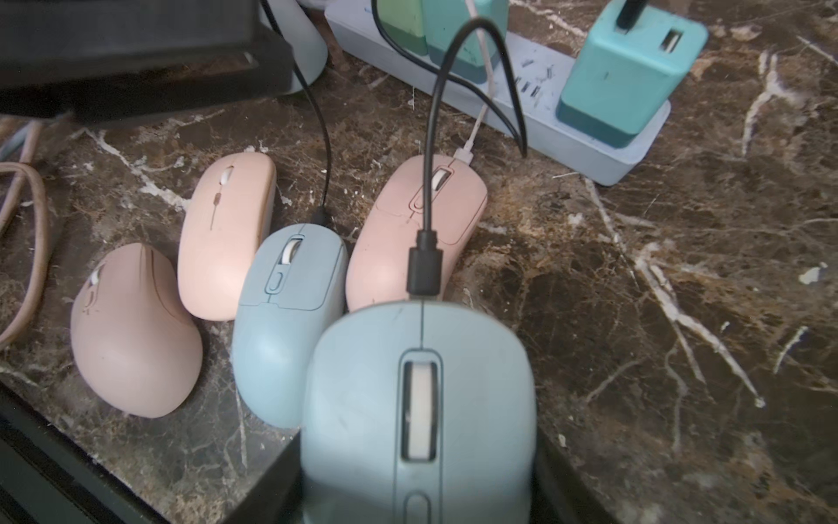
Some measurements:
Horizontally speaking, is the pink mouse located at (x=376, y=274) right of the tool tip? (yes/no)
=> no
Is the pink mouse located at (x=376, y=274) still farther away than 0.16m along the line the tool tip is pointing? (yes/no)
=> no
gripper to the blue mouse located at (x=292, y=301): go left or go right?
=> left
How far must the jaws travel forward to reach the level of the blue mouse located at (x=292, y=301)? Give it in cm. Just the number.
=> 6.7
